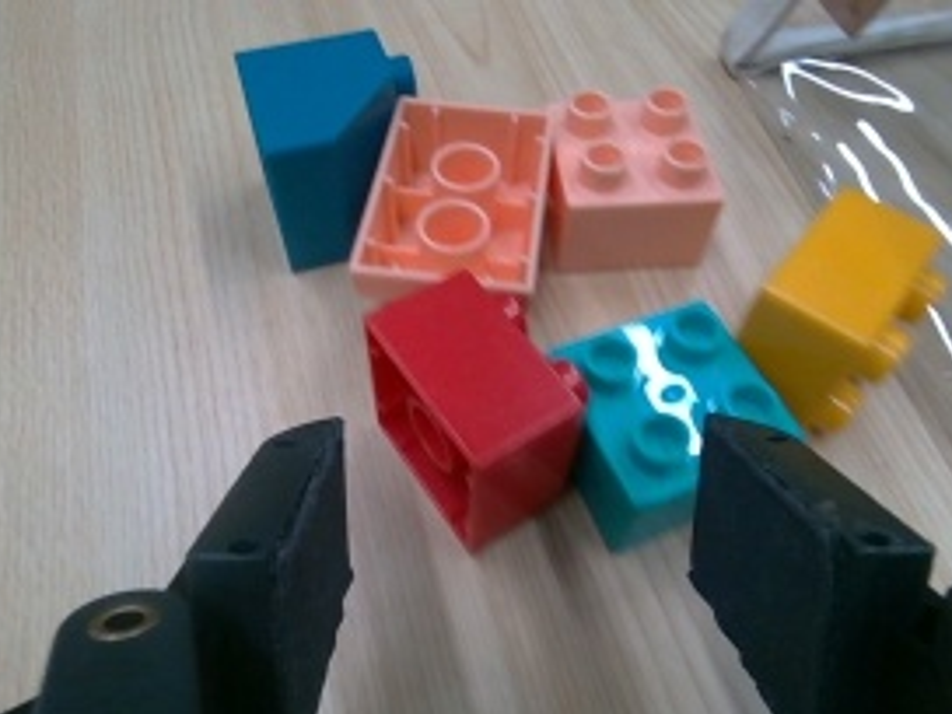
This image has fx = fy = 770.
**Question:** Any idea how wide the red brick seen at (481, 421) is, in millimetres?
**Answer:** roughly 42 mm

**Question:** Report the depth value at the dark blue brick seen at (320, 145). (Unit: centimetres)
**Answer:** roughly 13.7 cm

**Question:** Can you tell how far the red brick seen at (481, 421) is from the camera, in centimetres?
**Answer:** roughly 10.8 cm

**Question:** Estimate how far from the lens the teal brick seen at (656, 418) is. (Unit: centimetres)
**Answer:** roughly 11.8 cm

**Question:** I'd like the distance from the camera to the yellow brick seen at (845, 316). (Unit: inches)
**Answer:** roughly 4.6 in

